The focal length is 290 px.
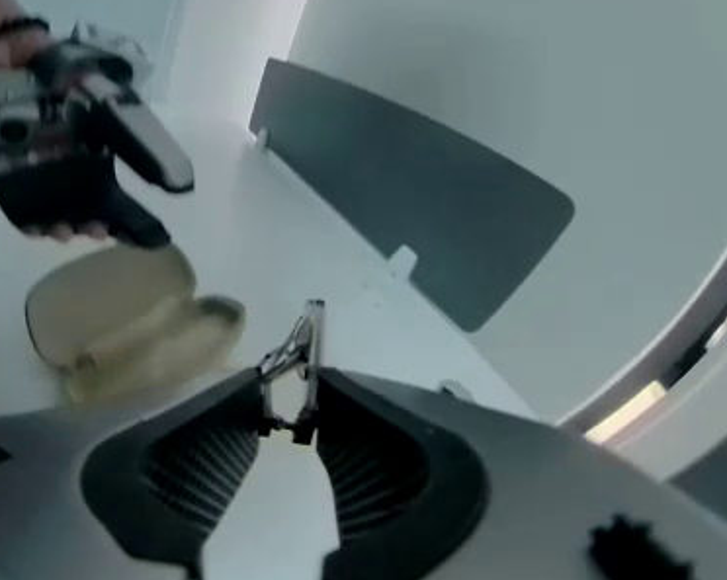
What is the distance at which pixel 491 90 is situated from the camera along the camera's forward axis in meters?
0.505

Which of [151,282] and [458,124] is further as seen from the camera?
[458,124]

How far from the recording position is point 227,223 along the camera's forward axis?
1.347ft

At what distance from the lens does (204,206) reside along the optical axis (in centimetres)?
41.5

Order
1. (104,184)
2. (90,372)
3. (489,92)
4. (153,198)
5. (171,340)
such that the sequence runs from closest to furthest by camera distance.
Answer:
(104,184)
(90,372)
(171,340)
(153,198)
(489,92)

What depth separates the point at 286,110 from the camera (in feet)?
2.023

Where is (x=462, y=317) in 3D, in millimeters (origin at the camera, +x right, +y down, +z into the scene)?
(149, 43, 462)

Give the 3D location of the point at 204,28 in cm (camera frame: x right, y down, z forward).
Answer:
(-46.7, -81.2, 60.2)

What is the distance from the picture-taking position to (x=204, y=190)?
0.443m

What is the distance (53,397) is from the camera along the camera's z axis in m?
0.155

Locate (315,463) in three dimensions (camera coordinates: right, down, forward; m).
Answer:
(-0.035, 0.152, 0.248)

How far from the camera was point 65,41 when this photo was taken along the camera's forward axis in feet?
0.276

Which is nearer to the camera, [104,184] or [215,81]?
[104,184]

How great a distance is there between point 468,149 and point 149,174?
0.402m

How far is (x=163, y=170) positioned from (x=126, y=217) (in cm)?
5.5

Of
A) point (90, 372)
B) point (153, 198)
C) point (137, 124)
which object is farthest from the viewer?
point (153, 198)

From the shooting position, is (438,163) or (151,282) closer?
(151,282)

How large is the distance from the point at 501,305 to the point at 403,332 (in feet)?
0.464

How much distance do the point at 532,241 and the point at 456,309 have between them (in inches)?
5.90

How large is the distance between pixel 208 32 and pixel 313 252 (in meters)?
0.855

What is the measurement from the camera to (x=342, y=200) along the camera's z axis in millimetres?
569

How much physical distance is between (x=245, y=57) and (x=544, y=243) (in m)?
1.027

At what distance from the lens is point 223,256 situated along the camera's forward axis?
1.178ft
